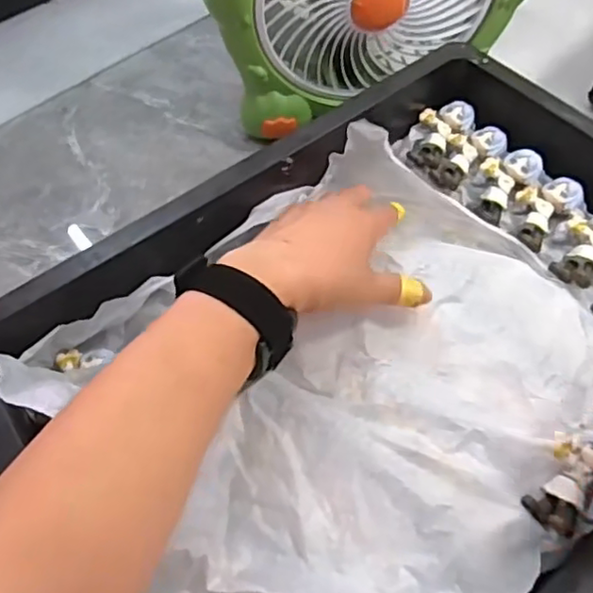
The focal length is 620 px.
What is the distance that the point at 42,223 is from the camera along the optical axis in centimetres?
49.9

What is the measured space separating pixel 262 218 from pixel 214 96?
0.688 ft

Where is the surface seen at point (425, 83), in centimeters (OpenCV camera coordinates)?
(10.4, -17.5, 50.7)

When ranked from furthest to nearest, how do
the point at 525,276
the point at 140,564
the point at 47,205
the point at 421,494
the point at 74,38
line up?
the point at 74,38
the point at 47,205
the point at 525,276
the point at 421,494
the point at 140,564

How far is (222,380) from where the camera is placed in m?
0.299

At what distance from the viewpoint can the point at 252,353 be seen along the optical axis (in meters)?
0.309

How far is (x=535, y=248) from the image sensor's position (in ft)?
1.540

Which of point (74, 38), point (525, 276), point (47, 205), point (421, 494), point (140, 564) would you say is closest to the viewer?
point (140, 564)

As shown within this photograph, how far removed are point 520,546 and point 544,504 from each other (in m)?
0.027

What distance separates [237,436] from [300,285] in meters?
0.110

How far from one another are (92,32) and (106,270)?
15.13 inches

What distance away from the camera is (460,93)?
50.4 centimetres

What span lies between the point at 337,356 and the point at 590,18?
1.657ft

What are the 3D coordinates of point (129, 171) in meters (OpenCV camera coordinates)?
(-0.146, -0.110, 0.523)

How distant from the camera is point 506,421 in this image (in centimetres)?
41.0

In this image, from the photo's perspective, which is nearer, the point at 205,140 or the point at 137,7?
the point at 205,140

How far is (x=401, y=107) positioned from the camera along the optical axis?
52.0cm

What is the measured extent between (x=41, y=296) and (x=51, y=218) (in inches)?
6.66

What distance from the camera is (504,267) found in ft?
1.512

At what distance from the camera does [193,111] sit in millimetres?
563

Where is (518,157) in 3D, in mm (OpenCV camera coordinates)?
(164, -106, 481)

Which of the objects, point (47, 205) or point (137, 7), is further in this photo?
point (137, 7)

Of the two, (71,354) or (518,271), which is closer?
(71,354)
